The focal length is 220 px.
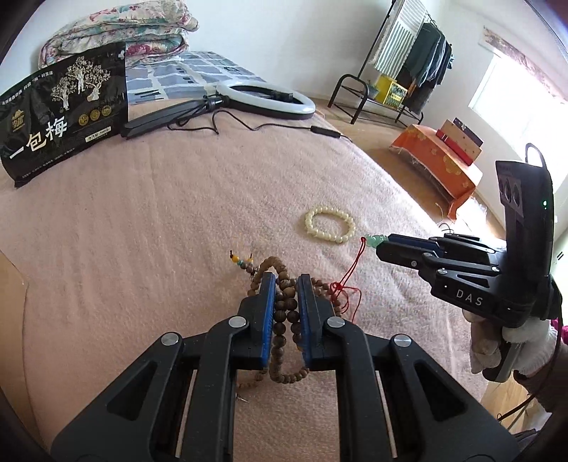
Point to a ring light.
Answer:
(266,96)

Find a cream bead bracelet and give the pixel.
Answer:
(330, 225)

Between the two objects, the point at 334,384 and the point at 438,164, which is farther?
the point at 438,164

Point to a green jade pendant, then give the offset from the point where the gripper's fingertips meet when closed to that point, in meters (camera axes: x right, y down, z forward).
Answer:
(375,240), offset (0.082, -0.020, 0.057)

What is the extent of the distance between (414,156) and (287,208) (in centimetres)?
156.5

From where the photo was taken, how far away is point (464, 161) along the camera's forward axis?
4.213 ft

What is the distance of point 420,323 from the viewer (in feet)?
0.66

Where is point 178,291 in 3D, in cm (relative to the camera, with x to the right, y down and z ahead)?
(-8.5, 5.4, 15.4)

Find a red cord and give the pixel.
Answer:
(338, 287)

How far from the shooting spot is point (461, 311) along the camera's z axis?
23.2 cm

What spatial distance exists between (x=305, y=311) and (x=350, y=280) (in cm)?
14.2

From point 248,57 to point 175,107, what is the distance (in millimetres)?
1421

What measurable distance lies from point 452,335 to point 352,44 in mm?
2294

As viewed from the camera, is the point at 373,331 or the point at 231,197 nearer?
the point at 373,331

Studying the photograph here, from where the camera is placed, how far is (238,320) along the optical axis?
0.07 meters

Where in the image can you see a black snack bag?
(64,117)

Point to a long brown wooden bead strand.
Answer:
(284, 313)

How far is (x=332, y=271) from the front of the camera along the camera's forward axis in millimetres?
213

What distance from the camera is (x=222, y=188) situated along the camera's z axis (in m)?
0.24

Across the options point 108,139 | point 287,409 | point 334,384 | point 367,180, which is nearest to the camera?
point 287,409

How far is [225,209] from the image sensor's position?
224 millimetres

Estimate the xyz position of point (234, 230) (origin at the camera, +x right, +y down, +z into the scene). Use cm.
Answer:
(-4.9, 0.6, 21.0)

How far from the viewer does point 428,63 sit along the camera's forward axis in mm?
1317
